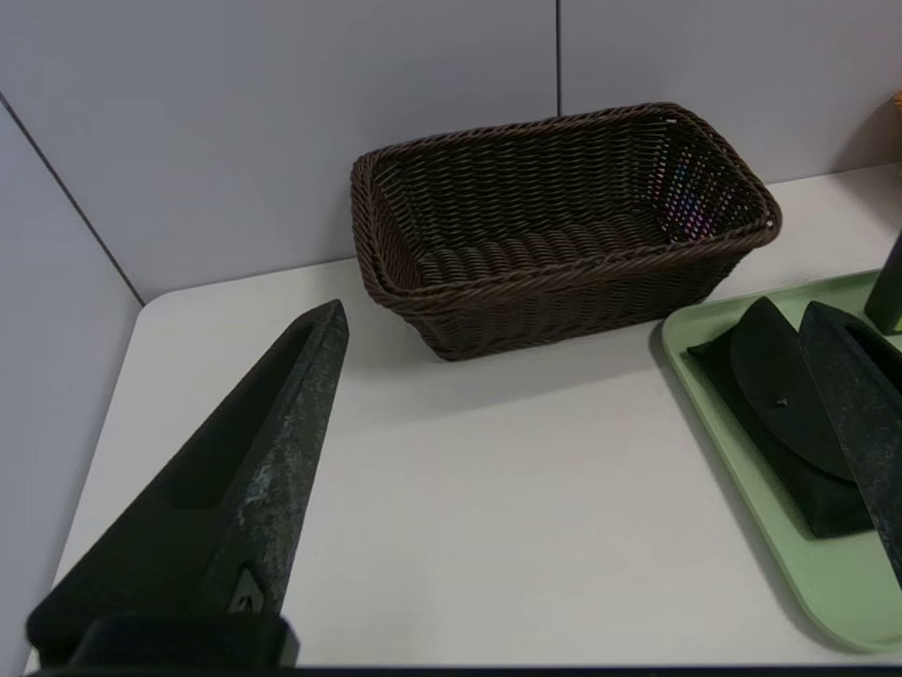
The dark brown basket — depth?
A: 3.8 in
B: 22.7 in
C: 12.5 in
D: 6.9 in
B: 22.7 in
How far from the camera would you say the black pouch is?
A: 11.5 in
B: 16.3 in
B: 16.3 in
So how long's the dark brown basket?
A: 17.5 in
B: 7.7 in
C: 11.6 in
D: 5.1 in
C: 11.6 in
